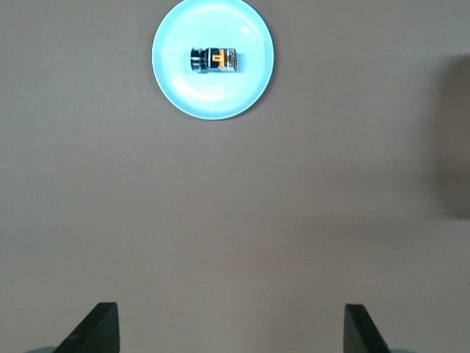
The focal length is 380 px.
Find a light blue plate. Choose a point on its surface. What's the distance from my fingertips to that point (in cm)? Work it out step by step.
Where the fingertips would meet: pixel (231, 325), depth ≈ 16.4 cm
Light blue plate: pixel (209, 20), depth ≈ 58.1 cm
Forward = object depth − fingertip depth = 58.1 − 16.4 = 41.7 cm
Right of the fingertips ≈ -6.0 cm
Down from the fingertips ≈ -30.6 cm
Distance = √(forward² + right² + down²) = √(41.7² + (-6.0)² + (-30.6)²) = 52.1 cm
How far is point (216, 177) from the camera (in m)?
0.62
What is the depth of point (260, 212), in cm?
62.7
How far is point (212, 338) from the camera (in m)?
0.66
